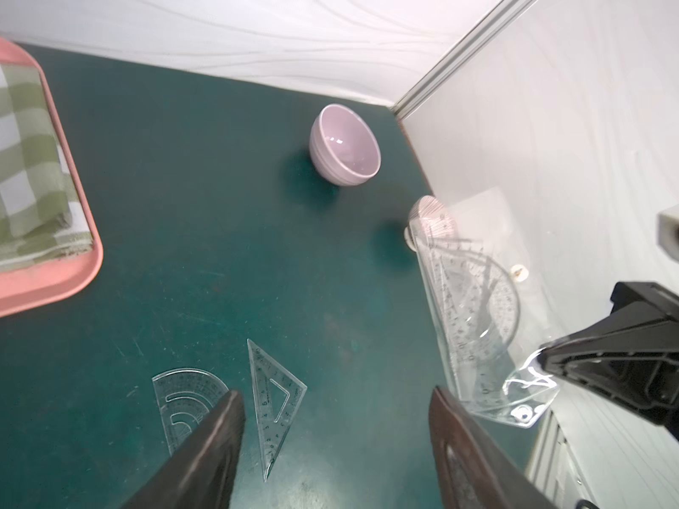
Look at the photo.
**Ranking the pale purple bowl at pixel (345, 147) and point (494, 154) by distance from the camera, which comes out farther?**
point (494, 154)

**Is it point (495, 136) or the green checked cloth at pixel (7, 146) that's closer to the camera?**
green checked cloth at pixel (7, 146)

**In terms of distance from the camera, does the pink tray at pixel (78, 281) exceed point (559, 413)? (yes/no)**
No.

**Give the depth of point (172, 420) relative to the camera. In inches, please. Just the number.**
9.2

